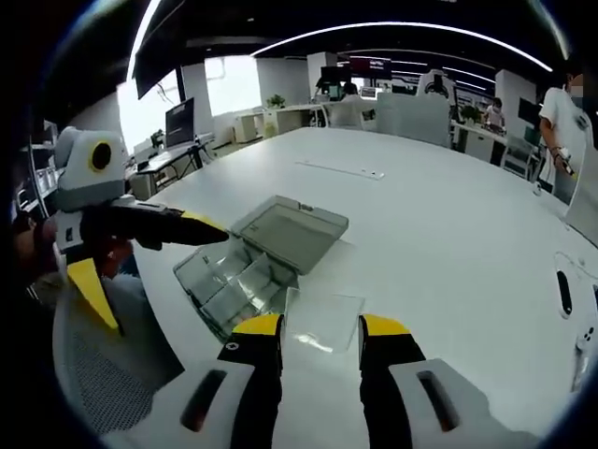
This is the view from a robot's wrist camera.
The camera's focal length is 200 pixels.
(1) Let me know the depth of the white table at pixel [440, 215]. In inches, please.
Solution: 14.3 in
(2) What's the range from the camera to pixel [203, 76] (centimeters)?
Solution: 302.6 cm
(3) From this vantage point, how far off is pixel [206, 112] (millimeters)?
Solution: 3570 mm
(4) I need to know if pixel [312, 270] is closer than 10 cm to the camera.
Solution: no
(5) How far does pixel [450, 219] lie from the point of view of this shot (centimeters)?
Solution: 35.2 cm
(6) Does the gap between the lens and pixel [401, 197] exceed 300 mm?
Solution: yes
